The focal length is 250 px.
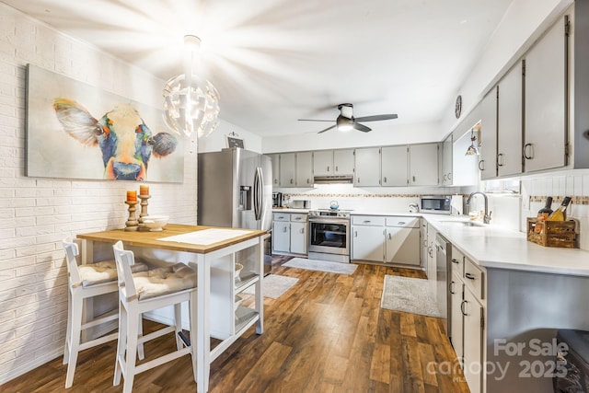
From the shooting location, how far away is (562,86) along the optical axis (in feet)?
4.00

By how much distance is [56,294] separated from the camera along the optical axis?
76.5 inches

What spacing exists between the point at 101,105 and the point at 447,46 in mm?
3048

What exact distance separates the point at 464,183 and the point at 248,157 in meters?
3.10

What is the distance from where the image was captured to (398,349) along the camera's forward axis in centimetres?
202

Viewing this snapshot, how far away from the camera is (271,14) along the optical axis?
1.76m

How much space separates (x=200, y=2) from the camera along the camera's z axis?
1.65 meters

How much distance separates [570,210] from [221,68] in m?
3.07

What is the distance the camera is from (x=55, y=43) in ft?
6.34

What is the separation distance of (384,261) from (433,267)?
1.55m

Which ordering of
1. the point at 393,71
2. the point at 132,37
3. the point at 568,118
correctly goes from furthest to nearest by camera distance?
the point at 393,71 > the point at 132,37 > the point at 568,118

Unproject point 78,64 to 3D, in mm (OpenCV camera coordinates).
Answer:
(-1798, -1097, 2076)

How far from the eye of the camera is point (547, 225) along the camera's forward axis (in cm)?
163

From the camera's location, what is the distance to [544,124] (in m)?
1.36

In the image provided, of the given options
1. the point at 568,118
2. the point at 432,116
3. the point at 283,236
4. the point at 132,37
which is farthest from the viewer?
the point at 283,236

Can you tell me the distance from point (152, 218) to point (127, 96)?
4.22 ft

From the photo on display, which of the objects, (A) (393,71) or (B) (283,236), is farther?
(B) (283,236)

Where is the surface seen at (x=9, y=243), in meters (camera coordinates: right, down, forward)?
(-1.93, 0.32, 1.69)

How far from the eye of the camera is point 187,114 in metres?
1.83

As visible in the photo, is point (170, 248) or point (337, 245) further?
point (337, 245)

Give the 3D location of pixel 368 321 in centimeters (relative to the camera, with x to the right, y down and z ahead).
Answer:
(73, 123, 245)

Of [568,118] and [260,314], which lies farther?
[260,314]

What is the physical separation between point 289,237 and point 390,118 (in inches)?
110
